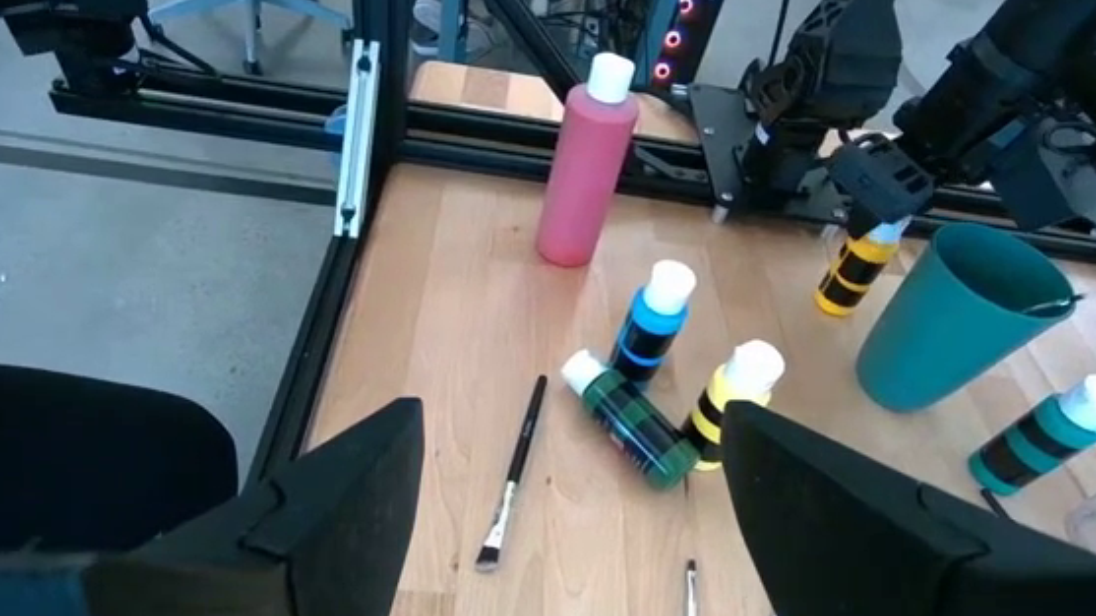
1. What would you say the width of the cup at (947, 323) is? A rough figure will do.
I'd say 8 centimetres.
